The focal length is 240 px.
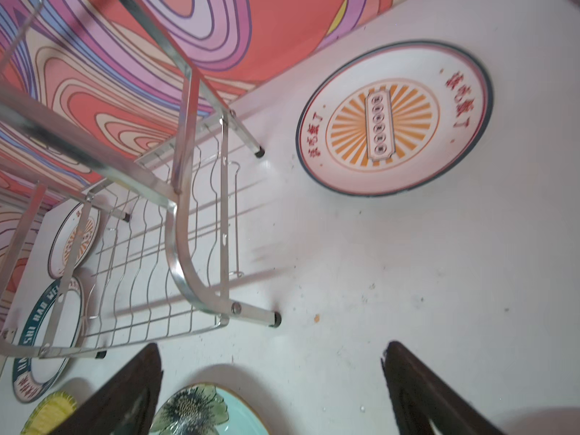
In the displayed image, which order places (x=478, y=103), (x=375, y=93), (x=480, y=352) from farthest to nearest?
(x=375, y=93) > (x=478, y=103) > (x=480, y=352)

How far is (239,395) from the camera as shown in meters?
0.256

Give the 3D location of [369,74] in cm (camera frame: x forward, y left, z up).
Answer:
(33.0, -10.3, 17.6)

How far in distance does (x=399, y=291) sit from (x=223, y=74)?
45.2cm

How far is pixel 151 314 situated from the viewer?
13.76 inches

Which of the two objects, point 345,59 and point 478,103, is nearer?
point 478,103

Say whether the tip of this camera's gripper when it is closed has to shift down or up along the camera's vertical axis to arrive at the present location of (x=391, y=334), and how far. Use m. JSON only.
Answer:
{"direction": "down", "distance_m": 0.047}

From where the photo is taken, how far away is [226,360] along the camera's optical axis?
279mm

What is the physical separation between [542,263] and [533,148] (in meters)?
0.097

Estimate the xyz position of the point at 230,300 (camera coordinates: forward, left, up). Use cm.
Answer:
(20.4, 5.1, -6.6)

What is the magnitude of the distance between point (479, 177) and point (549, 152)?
5.0 cm

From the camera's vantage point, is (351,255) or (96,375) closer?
(351,255)

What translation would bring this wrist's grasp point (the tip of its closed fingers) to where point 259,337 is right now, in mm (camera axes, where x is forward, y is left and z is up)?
(179, 27, -76)

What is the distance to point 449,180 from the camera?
0.255m

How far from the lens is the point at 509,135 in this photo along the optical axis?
24.7 centimetres

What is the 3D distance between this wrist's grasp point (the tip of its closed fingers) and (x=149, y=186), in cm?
12.7

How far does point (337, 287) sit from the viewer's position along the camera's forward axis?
0.848 feet

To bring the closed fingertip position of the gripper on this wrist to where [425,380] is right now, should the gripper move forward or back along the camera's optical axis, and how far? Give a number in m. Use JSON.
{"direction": "back", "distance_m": 0.019}

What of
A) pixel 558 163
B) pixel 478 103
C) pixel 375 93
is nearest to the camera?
pixel 558 163

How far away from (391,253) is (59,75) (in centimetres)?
61.9

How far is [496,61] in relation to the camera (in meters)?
0.278

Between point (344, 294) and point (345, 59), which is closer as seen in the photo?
point (344, 294)

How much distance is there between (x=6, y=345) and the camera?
26.8 cm

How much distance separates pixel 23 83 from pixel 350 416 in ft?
2.340

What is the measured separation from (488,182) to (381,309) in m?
0.147

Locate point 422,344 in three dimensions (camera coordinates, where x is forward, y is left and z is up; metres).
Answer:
(0.215, -0.110, -0.100)

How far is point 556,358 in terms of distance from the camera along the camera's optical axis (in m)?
0.185
